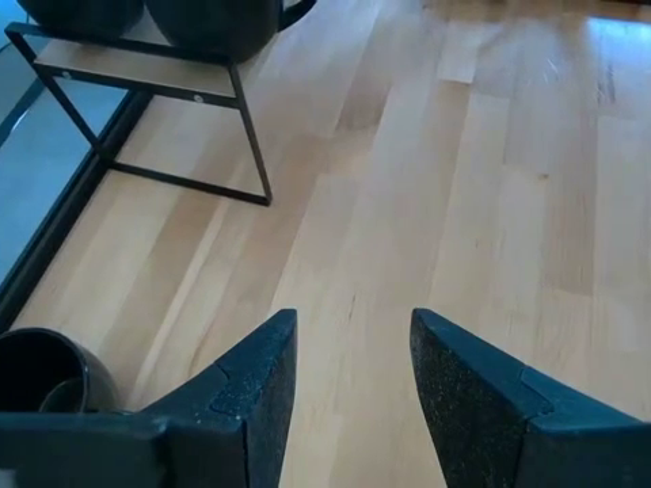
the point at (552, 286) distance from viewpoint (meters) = 0.412
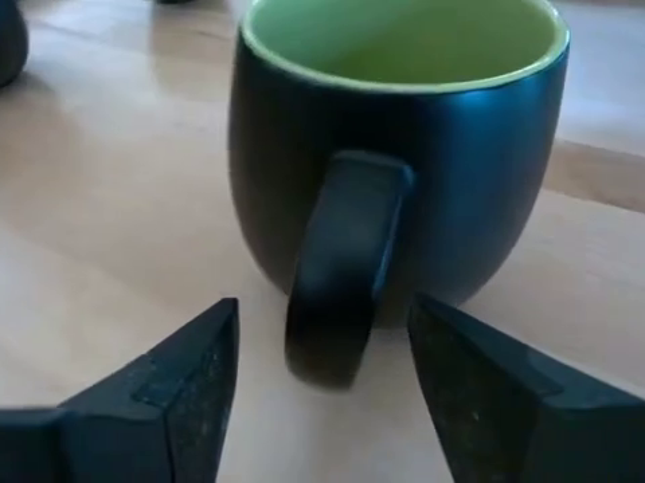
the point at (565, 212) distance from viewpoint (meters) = 0.218
